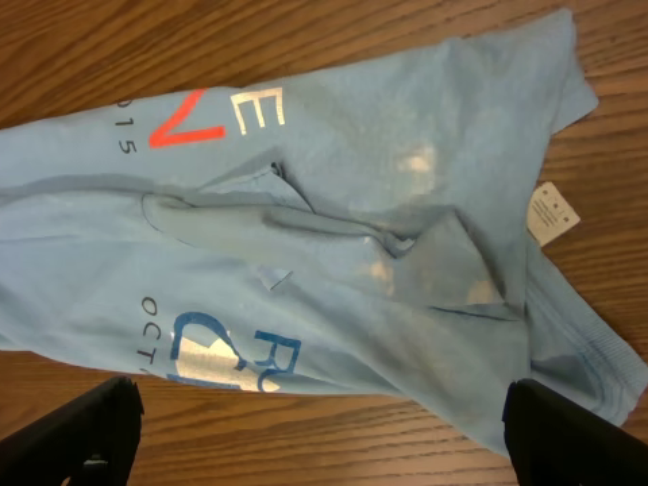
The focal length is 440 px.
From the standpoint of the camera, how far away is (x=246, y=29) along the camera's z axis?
0.27m

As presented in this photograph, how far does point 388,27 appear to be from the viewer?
0.24 meters

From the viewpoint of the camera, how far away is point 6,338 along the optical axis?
358 millimetres

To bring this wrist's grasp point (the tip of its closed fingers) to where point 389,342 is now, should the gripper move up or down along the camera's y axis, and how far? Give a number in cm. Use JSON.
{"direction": "down", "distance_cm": 2.3}

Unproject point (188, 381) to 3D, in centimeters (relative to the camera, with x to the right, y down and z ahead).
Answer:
(-9.3, 9.4, 29.8)

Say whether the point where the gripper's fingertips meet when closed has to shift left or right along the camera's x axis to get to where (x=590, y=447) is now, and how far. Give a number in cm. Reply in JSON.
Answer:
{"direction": "right", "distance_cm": 4.1}

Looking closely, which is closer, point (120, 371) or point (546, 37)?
point (546, 37)

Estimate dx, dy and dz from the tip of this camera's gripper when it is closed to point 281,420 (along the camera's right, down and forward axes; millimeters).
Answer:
(-28, 87, 204)

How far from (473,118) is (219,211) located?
0.485 feet

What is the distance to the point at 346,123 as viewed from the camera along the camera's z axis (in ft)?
0.77

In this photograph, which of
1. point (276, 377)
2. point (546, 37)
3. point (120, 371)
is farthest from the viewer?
point (120, 371)

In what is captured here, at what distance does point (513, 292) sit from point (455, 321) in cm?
3.4

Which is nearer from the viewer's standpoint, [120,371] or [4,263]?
[120,371]

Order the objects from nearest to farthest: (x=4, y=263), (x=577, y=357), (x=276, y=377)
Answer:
(x=577, y=357)
(x=276, y=377)
(x=4, y=263)

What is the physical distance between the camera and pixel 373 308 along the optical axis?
25.3cm

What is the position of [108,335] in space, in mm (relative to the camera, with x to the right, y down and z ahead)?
(-158, 68, 320)

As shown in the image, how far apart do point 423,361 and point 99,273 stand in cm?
23.4

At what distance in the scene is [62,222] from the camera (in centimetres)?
31.2

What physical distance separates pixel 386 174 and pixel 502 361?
116 millimetres

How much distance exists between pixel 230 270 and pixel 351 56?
0.491 ft

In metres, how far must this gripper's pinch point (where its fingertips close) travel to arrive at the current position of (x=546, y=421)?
0.04

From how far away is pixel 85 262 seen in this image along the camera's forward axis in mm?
320

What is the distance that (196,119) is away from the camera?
26.9cm

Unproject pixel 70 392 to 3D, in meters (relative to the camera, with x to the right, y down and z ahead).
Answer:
(-0.209, 0.123, 0.358)

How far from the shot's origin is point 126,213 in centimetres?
28.9

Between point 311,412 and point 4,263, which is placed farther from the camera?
point 4,263

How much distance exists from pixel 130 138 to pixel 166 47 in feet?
0.21
